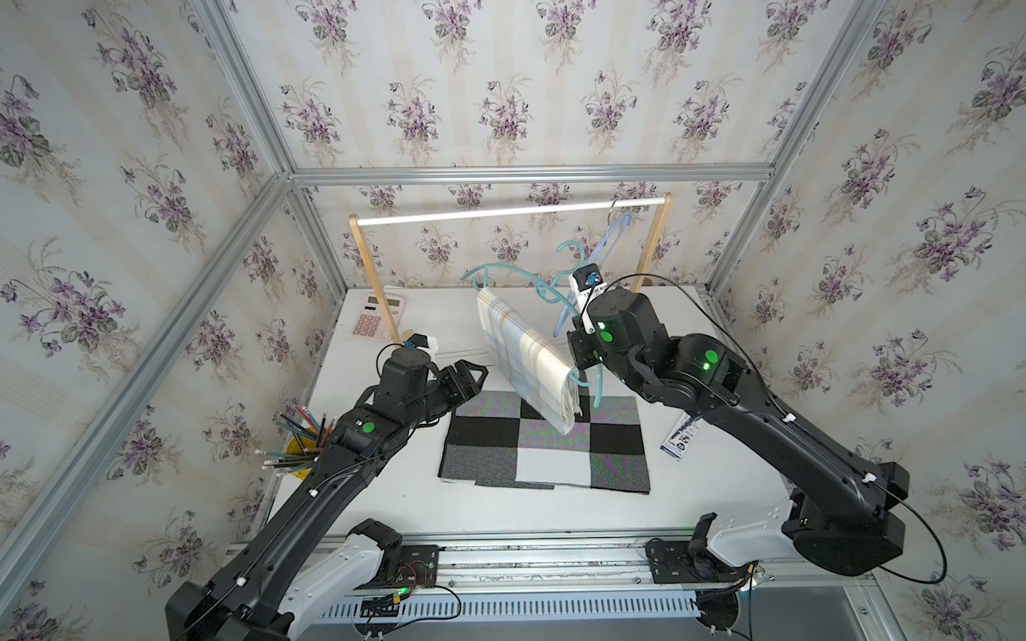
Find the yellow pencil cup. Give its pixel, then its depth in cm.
(299, 439), 80.2 cm
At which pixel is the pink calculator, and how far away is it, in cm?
(370, 323), 111.7 cm
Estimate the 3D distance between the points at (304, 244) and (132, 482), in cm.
66.9
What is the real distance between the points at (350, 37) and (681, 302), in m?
0.81
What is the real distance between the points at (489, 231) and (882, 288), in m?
0.89
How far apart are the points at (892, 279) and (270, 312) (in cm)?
129.9
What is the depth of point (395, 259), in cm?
119.6
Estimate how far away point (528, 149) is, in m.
0.95
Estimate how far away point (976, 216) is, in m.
0.59
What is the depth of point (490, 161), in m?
0.98
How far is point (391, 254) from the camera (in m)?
1.19
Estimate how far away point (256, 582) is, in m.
0.39
